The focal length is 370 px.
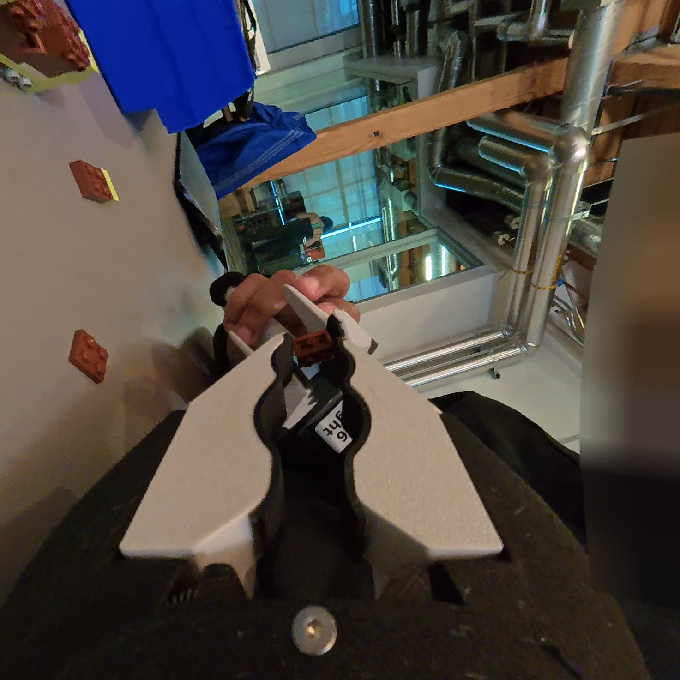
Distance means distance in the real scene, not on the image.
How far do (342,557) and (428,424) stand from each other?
8.57 inches

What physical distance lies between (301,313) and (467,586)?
16.4 centimetres

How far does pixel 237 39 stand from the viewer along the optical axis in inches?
10.83

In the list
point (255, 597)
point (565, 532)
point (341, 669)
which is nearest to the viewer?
point (341, 669)

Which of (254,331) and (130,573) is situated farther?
(254,331)

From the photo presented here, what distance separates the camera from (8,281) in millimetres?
118

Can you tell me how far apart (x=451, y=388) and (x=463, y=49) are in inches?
117.00

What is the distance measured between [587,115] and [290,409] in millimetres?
3093

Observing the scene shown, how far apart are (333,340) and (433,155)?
14.530ft

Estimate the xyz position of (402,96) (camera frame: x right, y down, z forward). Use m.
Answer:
(0.766, -3.033, 5.122)

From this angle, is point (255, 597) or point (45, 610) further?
point (255, 597)

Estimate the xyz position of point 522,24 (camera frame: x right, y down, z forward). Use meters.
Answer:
(1.148, -1.978, 2.665)

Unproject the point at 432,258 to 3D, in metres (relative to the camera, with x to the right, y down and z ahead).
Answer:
(1.091, -0.924, 4.637)

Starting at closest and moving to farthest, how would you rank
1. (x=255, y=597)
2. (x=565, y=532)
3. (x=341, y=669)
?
1. (x=341, y=669)
2. (x=565, y=532)
3. (x=255, y=597)

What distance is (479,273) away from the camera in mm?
3452

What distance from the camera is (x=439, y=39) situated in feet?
13.22

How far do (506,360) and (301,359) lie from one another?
138.54 inches

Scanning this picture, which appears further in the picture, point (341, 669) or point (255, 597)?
point (255, 597)

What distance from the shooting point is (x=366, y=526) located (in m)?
0.07

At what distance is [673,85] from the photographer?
92.63 inches

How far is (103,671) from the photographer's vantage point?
0.132ft

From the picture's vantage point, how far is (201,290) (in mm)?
358

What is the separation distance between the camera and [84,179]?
0.612 ft
